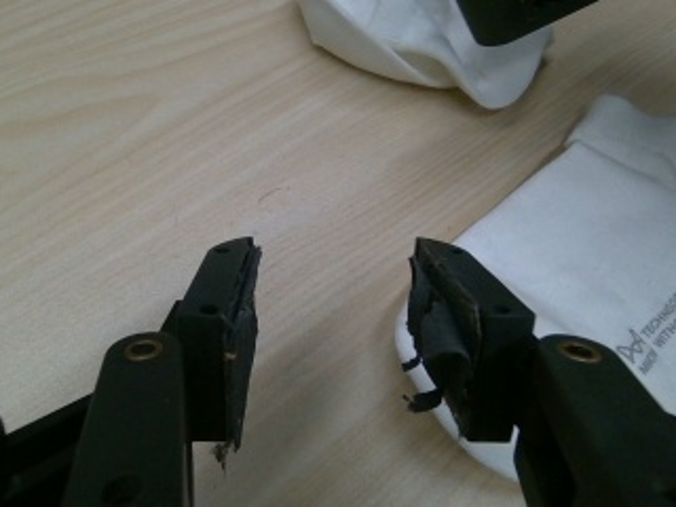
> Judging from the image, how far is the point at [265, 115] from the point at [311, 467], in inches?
4.8in.
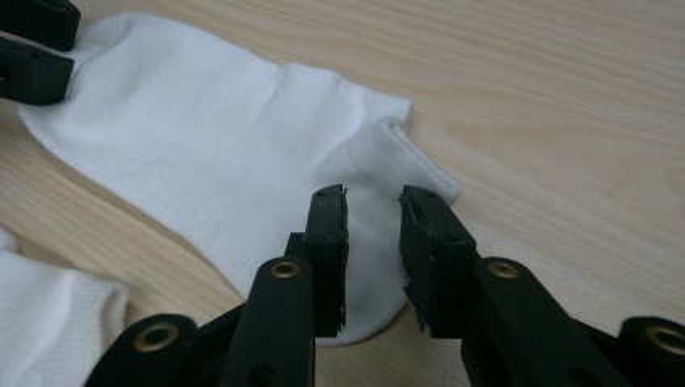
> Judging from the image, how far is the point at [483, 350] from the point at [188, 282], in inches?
3.5in.
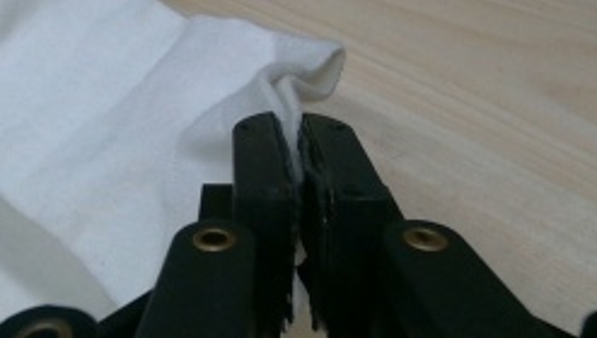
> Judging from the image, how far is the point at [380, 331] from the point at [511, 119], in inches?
5.1in.
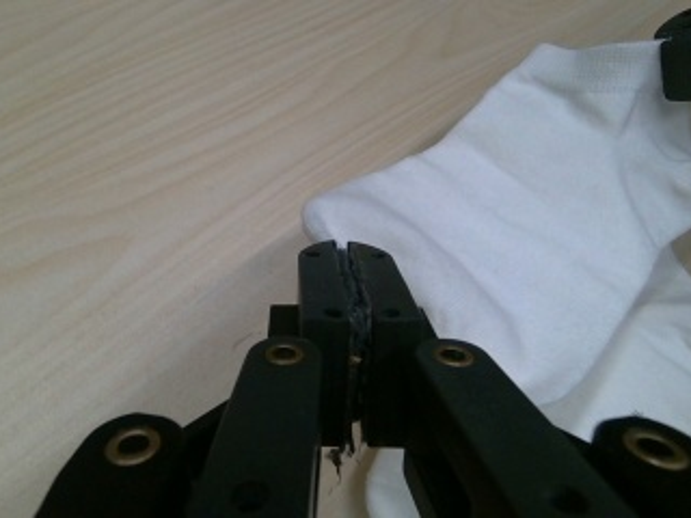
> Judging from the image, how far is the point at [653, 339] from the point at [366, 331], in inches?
6.3in.
